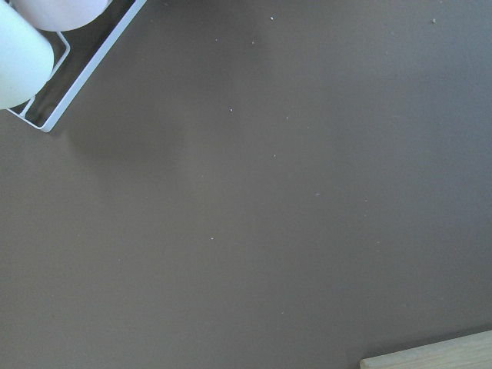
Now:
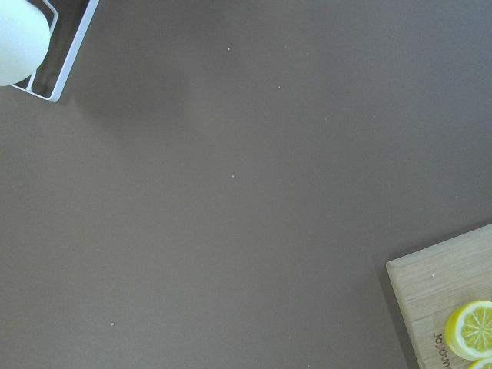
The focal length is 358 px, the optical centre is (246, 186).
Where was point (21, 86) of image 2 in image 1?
[16, 111]
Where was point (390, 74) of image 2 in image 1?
[387, 161]
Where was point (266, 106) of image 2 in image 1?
[258, 172]
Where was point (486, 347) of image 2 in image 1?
out of view
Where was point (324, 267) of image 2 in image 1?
[293, 353]
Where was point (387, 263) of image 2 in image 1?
[362, 361]
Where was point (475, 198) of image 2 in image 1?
[462, 304]
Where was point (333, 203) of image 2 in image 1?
[312, 284]
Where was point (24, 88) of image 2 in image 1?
[18, 114]
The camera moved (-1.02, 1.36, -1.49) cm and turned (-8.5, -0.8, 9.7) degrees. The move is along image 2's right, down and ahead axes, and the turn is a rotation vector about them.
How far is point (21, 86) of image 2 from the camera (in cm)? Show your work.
Same point in image 1: (16, 111)
Lens distortion: small
Corrected for the turn = (16, 111) rotated by (8.5, 0.8, -9.7) degrees = (1, 96)
Parallax in x = 1 - 21 = -20 px
Pixels from centre = 1 - 246 = -245 px
Depth = (focal length · move right - pixels from centre · move ahead) / parallax = (358 · (-1.02) - (-245) · (-1.49)) / (-20) = (-365.16 - 365.05) / (-20) = -730.21 / (-20) = 36.5 cm
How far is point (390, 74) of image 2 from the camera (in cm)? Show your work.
Same point in image 1: (387, 161)
Lens distortion: small
Corrected for the turn = (387, 161) rotated by (8.5, 0.8, -9.7) degrees = (386, 82)
Parallax in y = 82 - 74 = 8 px, too small to triangulate
Depth ≈ 37.9 cm
